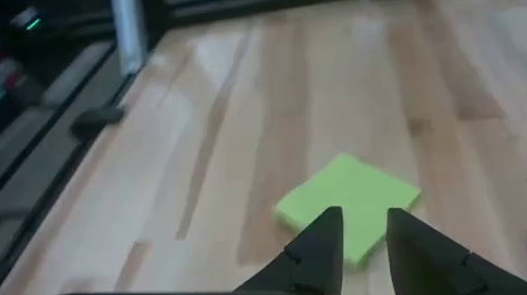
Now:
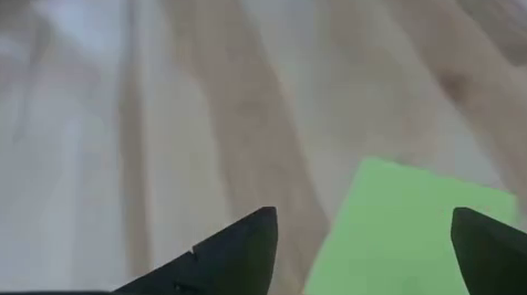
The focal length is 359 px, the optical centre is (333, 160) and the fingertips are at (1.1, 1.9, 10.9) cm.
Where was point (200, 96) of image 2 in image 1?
[263, 106]
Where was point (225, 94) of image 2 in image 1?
[277, 107]
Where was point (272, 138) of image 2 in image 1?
[294, 135]
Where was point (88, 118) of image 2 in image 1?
[194, 111]
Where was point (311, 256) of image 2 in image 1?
[288, 190]
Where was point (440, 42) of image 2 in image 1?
[419, 99]
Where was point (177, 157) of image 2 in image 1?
[236, 138]
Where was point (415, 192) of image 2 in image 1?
[361, 175]
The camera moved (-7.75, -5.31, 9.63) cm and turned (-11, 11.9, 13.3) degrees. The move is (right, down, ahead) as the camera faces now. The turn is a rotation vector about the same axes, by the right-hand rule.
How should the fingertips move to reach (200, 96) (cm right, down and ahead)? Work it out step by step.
Same point in image 1: (263, 106)
Lens distortion: small
With the camera's turn undone = (263, 106) rotated by (11, -11.9, -13.3) degrees = (155, 56)
Shift in x = 155 − 200 = -45 px
Pixels from centre = 155 − 333 = -178 px
Depth = (focal length × move right − pixels from centre × move ahead) ÷ shift = (359 × (-7.75) − (-178) × 9.63) ÷ (-45) = (-2782.25 − (-1714.14)) ÷ (-45) = -1068.11 ÷ (-45) = 23.7 cm
Right of the camera = (x − centre x) × depth ÷ focal length = (200 − 333) × 23.7 ÷ 359 = -8.8 cm
Down from the camera = (y − centre y) × depth ÷ focal length = (96 − 160) × 23.7 ÷ 359 = -4.2 cm
Offset = (right, down, depth) − fingertips = (-8.8, -4.2, 23.7) − (1.1, 1.9, 10.9) = (-9.9, -6.1, 12.8) cm
Between the fingers? no
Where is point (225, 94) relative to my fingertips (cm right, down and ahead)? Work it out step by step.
Same point in image 1: (277, 107)
Lens distortion: small
With the camera's turn undone = (277, 107) rotated by (11, -11.9, -13.3) degrees = (172, 54)
Shift in x = 172 − 225 = -53 px
Pixels from centre = 172 − 333 = -161 px
Depth = (focal length × move right − pixels from centre × move ahead) ÷ shift = (359 × (-7.75) − (-161) × 9.63) ÷ (-53) = (-2782.25 − (-1550.43)) ÷ (-53) = -1231.82 ÷ (-53) = 23.2 cm
Right of the camera = (x − centre x) × depth ÷ focal length = (225 − 333) × 23.2 ÷ 359 = -7.0 cm
Down from the camera = (y − centre y) × depth ÷ focal length = (94 − 160) × 23.2 ÷ 359 = -4.3 cm
Offset = (right, down, depth) − fingertips = (-7.0, -4.3, 23.2) − (1.1, 1.9, 10.9) = (-8.1, -6.2, 12.3) cm
Between the fingers? no
